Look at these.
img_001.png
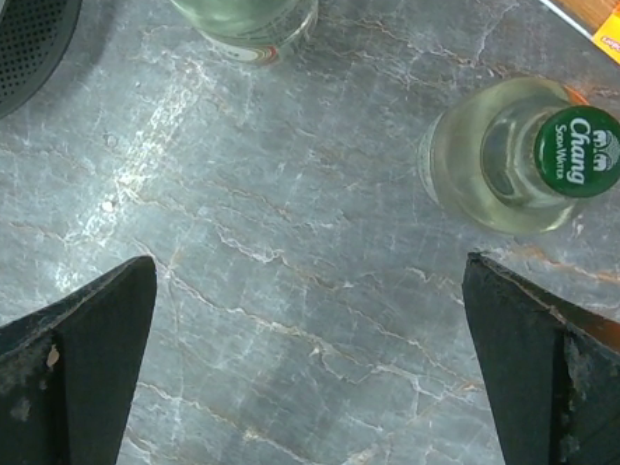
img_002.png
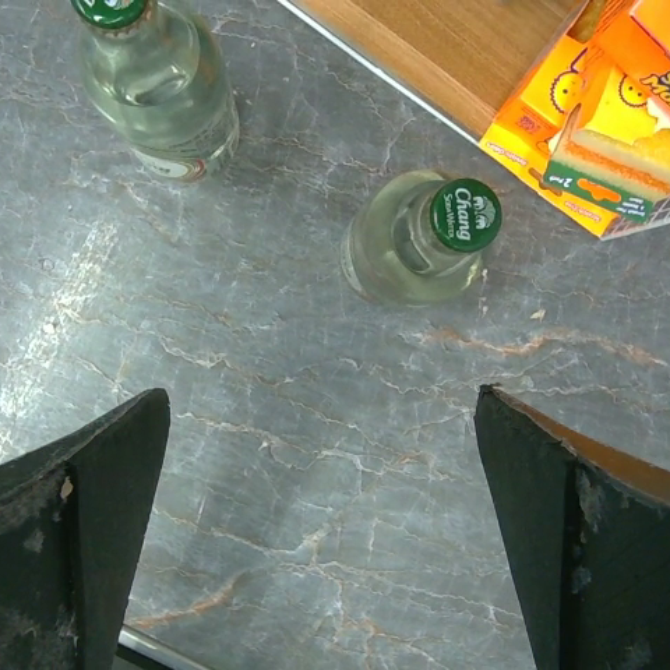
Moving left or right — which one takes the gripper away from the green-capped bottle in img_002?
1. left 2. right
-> 2. right
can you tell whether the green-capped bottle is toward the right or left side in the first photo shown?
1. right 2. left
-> 1. right
